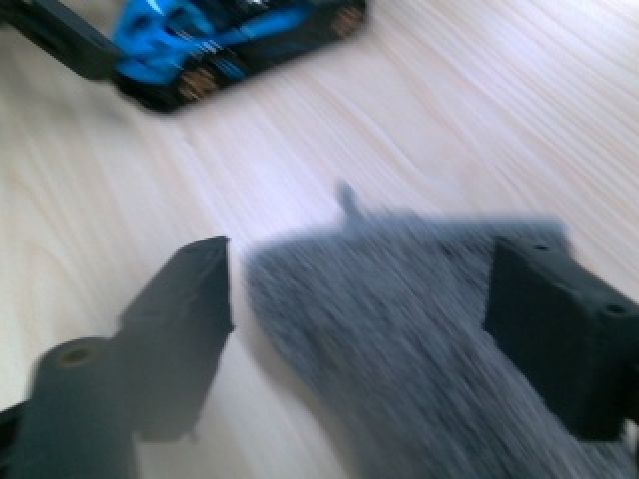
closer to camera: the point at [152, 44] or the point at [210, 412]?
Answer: The point at [210, 412]
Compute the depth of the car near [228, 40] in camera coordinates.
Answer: 22 centimetres
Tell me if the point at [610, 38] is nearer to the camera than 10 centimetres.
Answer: No
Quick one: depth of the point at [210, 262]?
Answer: 9 centimetres
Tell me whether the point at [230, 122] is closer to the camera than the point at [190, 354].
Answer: No
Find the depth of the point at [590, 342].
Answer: 7 centimetres
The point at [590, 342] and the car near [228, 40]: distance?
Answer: 21 centimetres
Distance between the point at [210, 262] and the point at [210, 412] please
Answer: 8 centimetres
